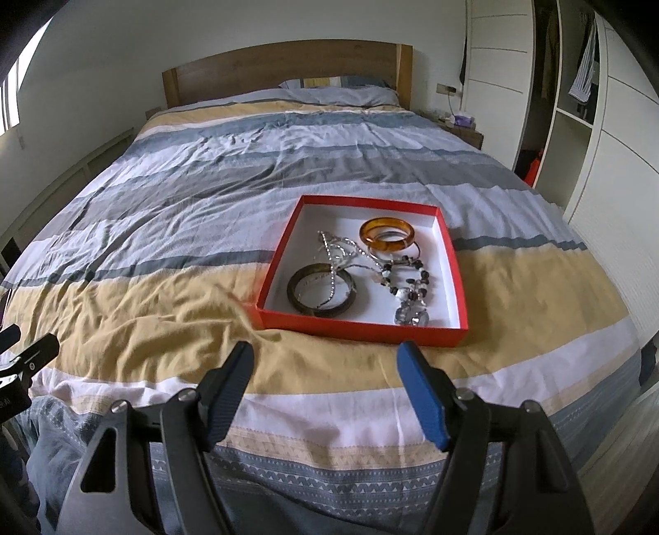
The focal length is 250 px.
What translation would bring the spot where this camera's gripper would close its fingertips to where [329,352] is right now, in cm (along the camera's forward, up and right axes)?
(10.0, -3.4, 0.2)

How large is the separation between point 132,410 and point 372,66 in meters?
2.006

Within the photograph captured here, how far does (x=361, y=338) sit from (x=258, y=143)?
28.09 inches

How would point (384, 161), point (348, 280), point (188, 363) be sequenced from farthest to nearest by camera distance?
point (384, 161), point (348, 280), point (188, 363)

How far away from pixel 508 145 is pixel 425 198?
1.397 m

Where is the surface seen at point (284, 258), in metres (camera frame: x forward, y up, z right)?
(0.299, 0.022, -0.050)

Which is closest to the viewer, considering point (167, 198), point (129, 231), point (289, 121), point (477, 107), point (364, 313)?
point (364, 313)

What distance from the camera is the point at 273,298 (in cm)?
27.0

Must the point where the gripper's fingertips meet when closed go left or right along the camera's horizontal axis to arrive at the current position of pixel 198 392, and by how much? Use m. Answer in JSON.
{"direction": "left", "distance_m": 0.044}

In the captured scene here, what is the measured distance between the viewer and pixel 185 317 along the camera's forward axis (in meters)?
0.252

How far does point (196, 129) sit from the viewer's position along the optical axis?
1020 millimetres

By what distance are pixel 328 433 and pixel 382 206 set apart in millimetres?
301

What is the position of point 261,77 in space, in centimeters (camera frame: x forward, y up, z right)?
(131.8, 139.0, -45.3)

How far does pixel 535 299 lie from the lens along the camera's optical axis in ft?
0.825

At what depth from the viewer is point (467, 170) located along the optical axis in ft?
1.720

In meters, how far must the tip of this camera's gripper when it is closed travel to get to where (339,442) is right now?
0.100

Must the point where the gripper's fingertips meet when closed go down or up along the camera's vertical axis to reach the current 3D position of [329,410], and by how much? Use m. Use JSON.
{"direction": "down", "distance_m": 0.074}

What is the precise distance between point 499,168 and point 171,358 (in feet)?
2.759

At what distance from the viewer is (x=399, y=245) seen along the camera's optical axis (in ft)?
1.014

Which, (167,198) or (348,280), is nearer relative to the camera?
(348,280)

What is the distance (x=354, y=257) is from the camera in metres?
0.322

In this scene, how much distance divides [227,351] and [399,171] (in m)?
0.479

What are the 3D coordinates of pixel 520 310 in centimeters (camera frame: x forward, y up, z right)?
(24.5, -4.2, 24.1)

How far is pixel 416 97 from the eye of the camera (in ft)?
4.923

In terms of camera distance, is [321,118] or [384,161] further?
[321,118]

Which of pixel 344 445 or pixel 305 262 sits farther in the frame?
pixel 305 262

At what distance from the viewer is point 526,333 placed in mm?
224
